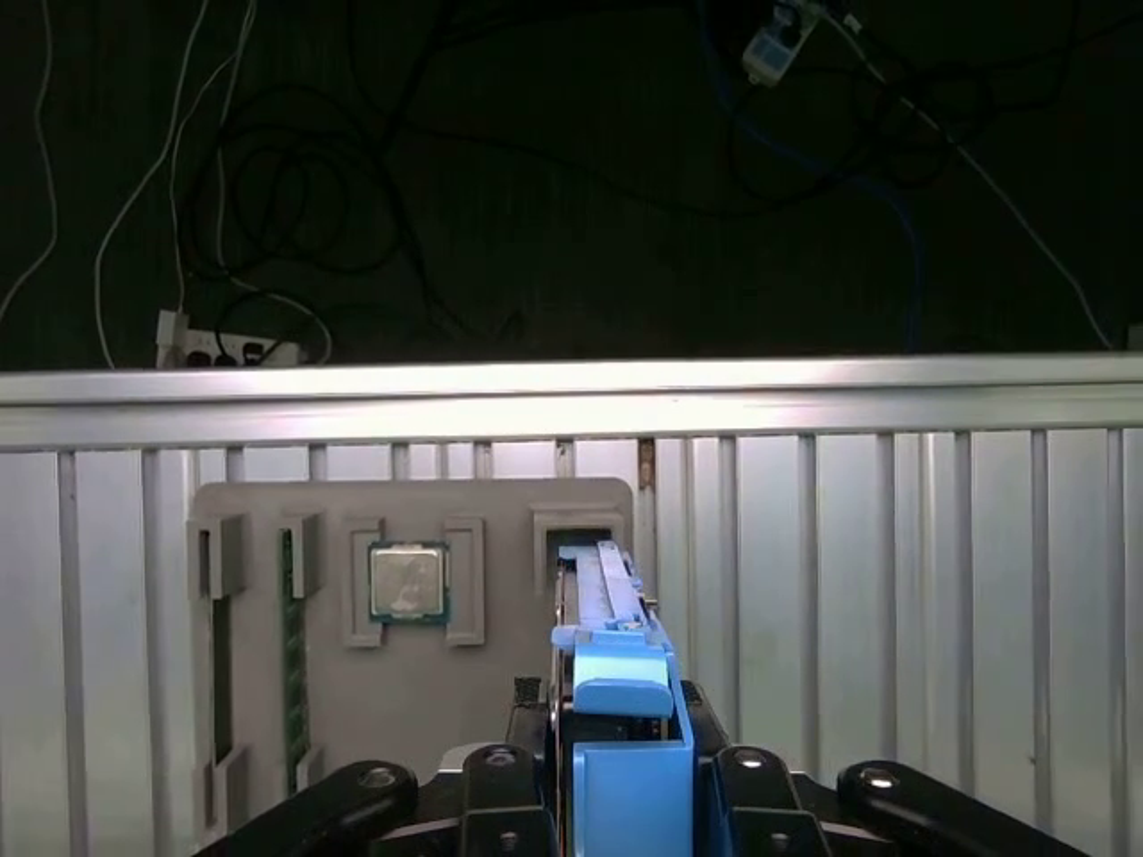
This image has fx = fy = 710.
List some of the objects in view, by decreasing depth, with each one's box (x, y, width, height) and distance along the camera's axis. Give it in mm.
- blue cable: [697, 0, 228, 352], 1201 mm
- black cable: [405, 121, 365, 99], 1184 mm
- white power strip: [741, 0, 81, 87], 1179 mm
- black cable: [180, 84, 288, 252], 1175 mm
- white power strip: [155, 311, 150, 59], 1129 mm
- gray plastic tray: [188, 478, 444, 359], 323 mm
- silver CPU chip: [370, 543, 76, 78], 322 mm
- green RAM module: [280, 530, 31, 266], 319 mm

